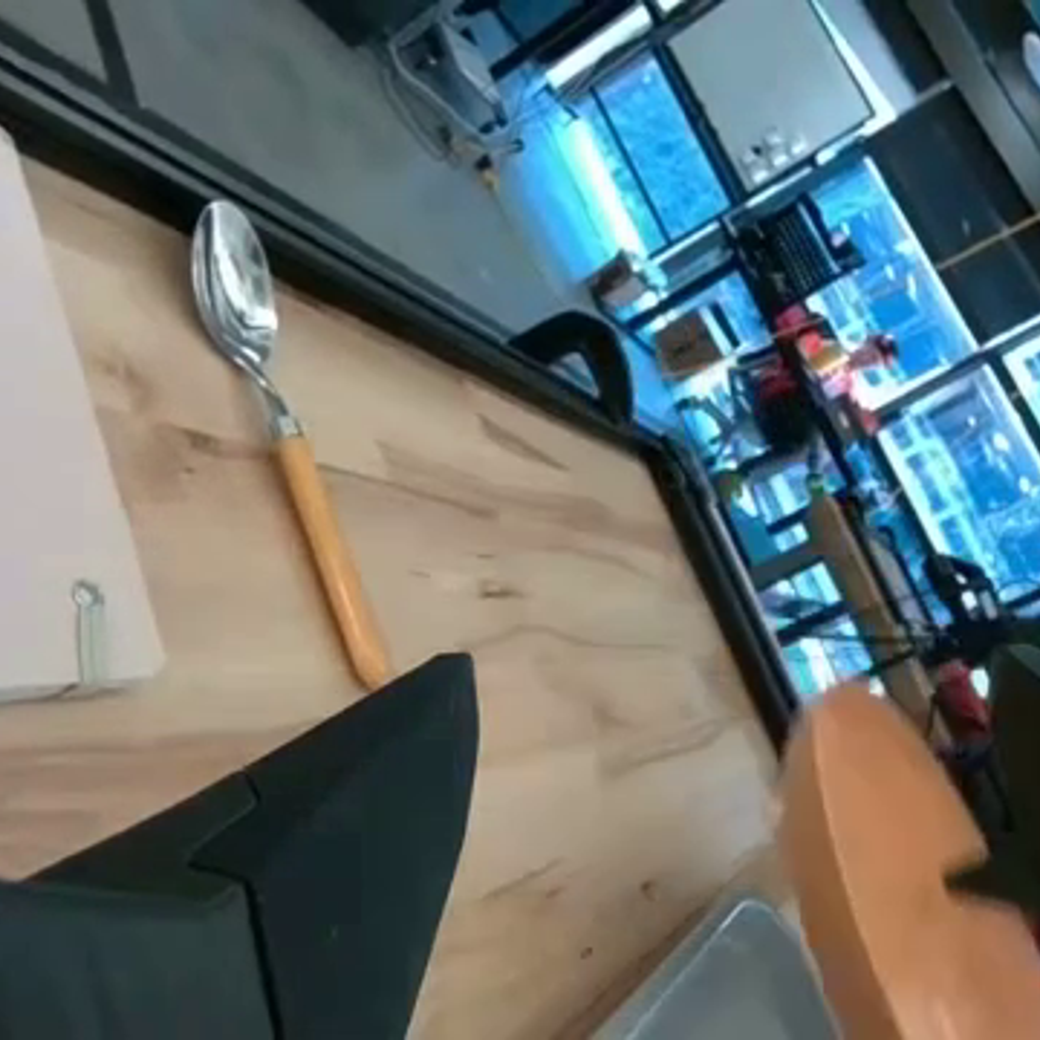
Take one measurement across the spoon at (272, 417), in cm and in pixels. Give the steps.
Real size ≈ 15.5 cm
Endpoints: (209, 207), (330, 608)
Size in the image = √((330 − 209)² + (608 − 207)²) = 419 px
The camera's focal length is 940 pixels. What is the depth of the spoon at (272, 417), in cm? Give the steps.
Distance = focal length × real size / size in the image = 940 × 15.5 / 419 = 34.8 cm
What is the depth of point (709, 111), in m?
4.622
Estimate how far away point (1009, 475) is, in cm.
426.7
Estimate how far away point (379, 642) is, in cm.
34.1
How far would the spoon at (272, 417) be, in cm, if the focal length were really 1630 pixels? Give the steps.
Distance = focal length × real size / size in the image = 1630 × 15.5 / 419 = 60.3 cm
